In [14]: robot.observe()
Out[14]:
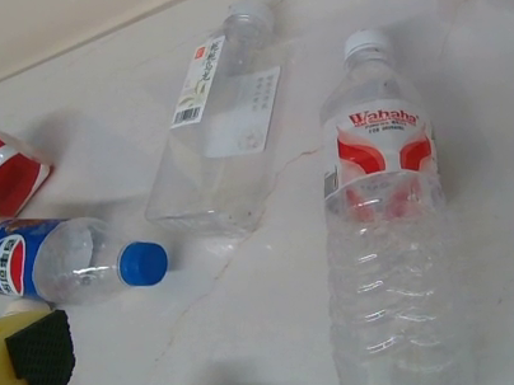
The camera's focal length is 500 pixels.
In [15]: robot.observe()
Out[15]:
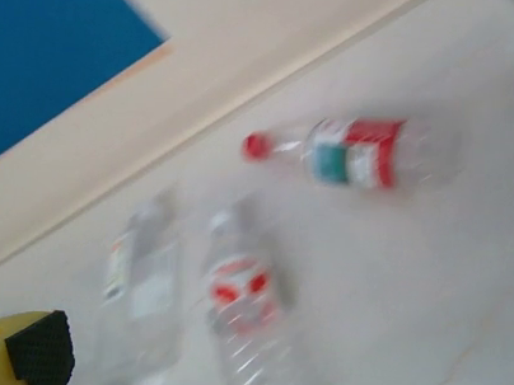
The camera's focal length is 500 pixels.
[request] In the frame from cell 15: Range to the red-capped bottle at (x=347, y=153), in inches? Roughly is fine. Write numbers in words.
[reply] Eighteen inches
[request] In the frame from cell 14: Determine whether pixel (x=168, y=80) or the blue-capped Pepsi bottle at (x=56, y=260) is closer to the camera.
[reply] The blue-capped Pepsi bottle at (x=56, y=260)
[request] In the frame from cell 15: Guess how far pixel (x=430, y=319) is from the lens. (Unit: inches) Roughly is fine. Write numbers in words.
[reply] Sixteen inches
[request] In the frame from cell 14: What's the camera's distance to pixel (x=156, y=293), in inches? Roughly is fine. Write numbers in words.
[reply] Fifteen inches
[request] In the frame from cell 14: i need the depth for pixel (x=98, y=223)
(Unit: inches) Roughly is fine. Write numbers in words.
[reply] Fifteen inches
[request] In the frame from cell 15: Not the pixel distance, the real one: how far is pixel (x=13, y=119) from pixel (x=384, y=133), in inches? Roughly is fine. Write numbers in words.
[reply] Eighteen inches
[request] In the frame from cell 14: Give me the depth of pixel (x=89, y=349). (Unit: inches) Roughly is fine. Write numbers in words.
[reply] Sixteen inches
